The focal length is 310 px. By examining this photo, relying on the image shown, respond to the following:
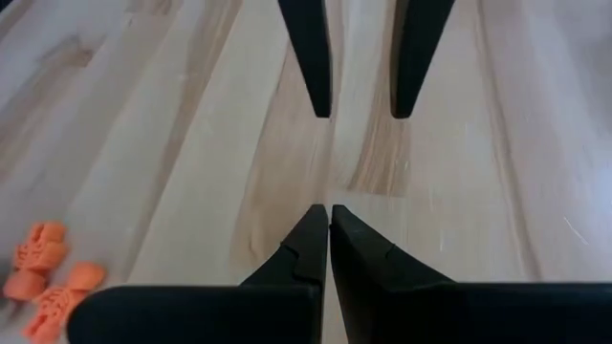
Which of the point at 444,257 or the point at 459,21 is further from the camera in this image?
the point at 459,21

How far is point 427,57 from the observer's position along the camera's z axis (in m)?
0.076

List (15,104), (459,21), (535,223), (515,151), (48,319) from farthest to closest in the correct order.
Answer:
(459,21) → (15,104) → (515,151) → (535,223) → (48,319)

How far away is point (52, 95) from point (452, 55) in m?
0.272

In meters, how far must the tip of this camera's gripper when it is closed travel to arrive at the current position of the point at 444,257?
0.072

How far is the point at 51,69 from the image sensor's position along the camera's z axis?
215 mm

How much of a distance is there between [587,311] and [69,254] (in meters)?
0.189

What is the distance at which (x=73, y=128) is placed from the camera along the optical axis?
7.44 inches

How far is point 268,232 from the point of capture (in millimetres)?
155

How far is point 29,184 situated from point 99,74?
0.282 feet

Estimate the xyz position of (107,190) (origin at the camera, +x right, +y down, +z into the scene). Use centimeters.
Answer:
(-10.7, 1.1, 16.8)

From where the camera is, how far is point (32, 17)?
0.798 feet

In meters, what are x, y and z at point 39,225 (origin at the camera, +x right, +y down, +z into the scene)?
(-0.128, 0.027, 0.149)

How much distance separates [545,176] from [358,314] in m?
0.155

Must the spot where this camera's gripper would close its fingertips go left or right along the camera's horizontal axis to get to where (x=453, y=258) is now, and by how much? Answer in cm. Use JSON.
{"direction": "right", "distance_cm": 6.1}

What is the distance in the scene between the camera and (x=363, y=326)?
0.231ft

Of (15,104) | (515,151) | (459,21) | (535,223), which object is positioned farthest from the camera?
(459,21)

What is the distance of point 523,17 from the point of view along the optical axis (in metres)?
0.234

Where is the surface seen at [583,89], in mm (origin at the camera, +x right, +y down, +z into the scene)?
(180, -52, 198)

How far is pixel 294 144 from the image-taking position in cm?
18.1

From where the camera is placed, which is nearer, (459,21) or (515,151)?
(515,151)

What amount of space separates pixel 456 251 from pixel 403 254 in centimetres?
9.5

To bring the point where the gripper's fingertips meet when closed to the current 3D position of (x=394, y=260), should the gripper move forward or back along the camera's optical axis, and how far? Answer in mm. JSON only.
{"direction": "back", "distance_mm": 41}

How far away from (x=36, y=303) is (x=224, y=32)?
0.197 m

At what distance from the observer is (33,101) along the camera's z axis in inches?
7.88

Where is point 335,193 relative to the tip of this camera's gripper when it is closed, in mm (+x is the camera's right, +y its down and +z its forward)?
(6, -6, 56)
